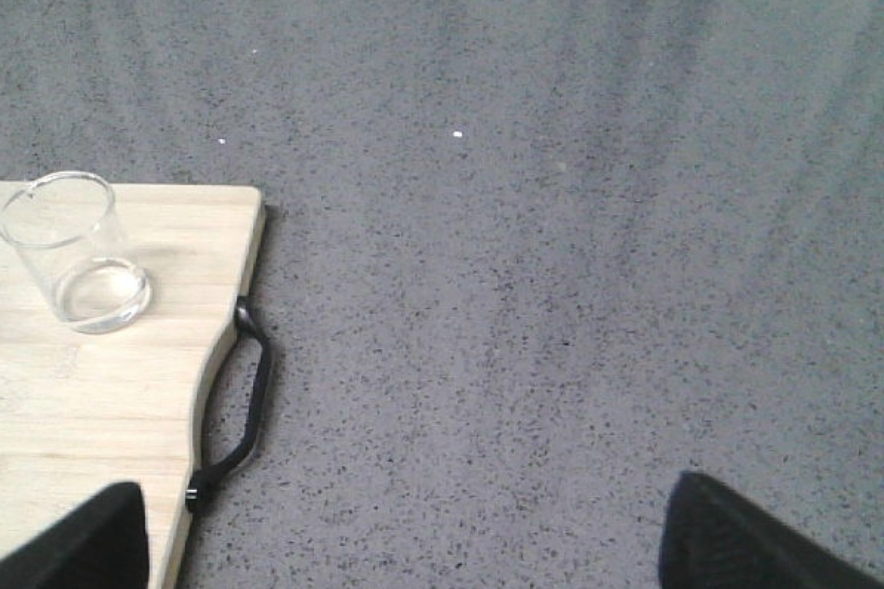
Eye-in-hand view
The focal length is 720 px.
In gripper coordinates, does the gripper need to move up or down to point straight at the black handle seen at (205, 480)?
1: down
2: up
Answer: 1
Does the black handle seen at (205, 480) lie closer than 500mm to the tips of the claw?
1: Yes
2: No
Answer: 1
